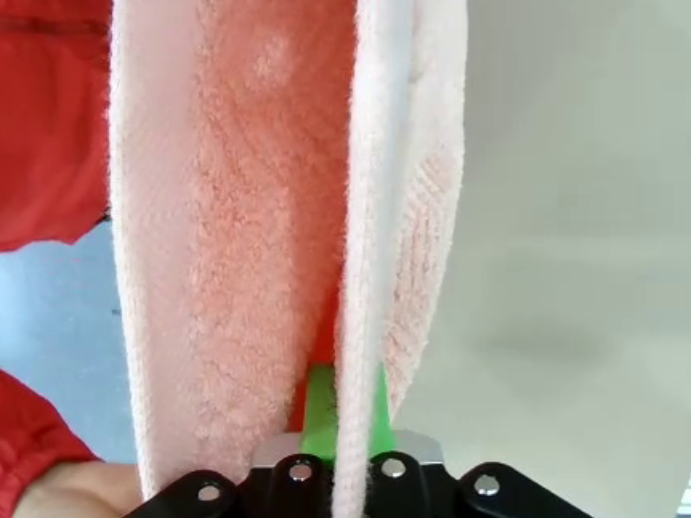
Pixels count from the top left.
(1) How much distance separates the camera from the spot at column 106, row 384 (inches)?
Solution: Approximately 71.4 inches
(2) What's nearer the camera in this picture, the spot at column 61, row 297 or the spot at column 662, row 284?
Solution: The spot at column 662, row 284
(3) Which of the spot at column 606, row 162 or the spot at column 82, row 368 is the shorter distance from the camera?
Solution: The spot at column 606, row 162
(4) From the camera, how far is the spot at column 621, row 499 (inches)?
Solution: Approximately 20.2 inches
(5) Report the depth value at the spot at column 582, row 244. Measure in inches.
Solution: Approximately 18.2 inches
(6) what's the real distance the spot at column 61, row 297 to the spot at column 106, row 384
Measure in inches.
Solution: Approximately 12.8 inches
